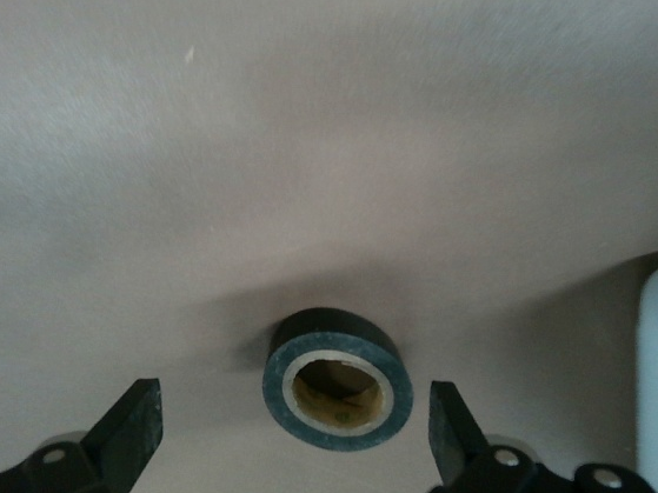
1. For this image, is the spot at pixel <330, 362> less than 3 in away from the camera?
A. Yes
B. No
B
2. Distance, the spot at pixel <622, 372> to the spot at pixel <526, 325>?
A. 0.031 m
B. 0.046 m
B
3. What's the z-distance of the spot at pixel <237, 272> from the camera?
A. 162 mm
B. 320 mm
A
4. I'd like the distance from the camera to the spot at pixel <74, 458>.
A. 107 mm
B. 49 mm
A
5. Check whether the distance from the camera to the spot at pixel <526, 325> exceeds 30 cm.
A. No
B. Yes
A
